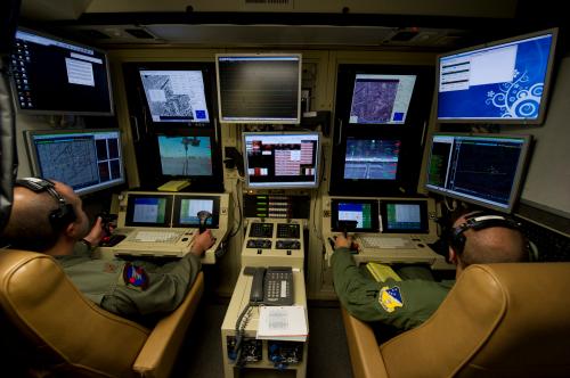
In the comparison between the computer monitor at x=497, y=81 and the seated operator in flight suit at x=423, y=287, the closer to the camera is the seated operator in flight suit.
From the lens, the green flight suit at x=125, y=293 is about 99 centimetres away.
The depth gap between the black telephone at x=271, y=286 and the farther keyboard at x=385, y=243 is 25 centimetres.
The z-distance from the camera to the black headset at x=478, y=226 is 91 centimetres.
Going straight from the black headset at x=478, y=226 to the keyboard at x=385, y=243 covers 61 centimetres.
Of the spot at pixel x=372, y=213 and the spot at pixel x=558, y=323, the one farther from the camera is the spot at pixel x=372, y=213.
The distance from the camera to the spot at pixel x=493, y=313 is 63 centimetres.
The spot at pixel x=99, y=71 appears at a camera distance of 143 centimetres.
